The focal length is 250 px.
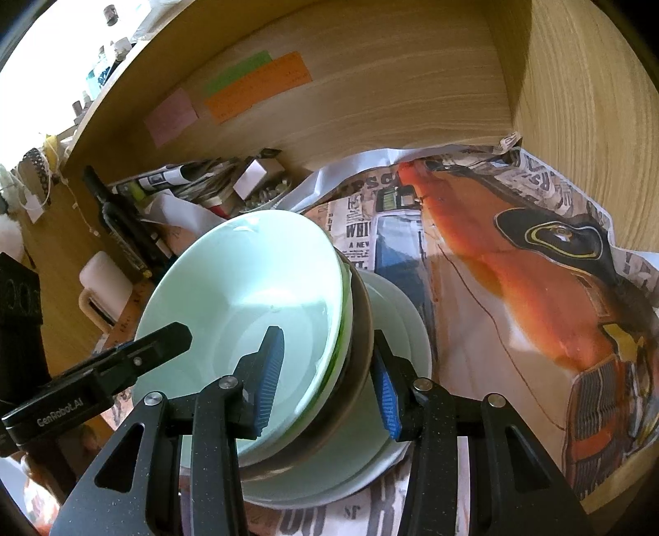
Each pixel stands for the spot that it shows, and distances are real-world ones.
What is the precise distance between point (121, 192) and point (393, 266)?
1.699ft

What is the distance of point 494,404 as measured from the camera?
0.211 ft

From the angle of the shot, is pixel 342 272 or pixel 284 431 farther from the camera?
pixel 342 272

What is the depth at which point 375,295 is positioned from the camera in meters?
0.178

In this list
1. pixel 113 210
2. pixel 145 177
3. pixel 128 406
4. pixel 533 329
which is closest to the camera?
pixel 533 329

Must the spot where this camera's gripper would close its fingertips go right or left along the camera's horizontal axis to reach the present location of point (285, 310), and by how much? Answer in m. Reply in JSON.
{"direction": "left", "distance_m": 0.024}

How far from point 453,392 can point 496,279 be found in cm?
10.5

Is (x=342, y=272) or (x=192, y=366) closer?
(x=342, y=272)

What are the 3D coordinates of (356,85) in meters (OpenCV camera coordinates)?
(0.056, -0.295, 0.320)

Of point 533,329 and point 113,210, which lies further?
point 113,210

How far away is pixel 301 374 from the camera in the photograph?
0.129 meters

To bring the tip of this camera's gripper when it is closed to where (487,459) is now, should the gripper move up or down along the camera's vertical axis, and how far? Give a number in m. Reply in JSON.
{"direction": "down", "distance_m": 0.018}

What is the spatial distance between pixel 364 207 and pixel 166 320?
0.290 meters

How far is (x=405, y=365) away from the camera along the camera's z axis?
90 mm

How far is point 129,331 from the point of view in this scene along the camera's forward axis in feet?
1.224

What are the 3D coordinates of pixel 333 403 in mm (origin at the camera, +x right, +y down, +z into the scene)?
(5, 51, 91)

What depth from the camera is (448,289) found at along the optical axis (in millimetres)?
197

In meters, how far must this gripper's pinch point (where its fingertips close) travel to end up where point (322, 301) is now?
0.024

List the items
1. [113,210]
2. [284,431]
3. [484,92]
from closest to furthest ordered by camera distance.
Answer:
[284,431] < [484,92] < [113,210]

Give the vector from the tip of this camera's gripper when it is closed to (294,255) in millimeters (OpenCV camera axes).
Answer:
(-17, -47, 23)

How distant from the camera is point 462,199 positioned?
0.931 ft

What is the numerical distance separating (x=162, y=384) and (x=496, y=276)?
267 millimetres

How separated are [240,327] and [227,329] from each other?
0.040 ft

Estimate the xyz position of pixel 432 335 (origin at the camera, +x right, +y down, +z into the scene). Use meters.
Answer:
(0.083, 0.046, 0.172)

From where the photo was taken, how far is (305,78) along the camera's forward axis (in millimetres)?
325

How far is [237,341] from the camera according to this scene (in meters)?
0.166

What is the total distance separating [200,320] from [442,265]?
21.3cm
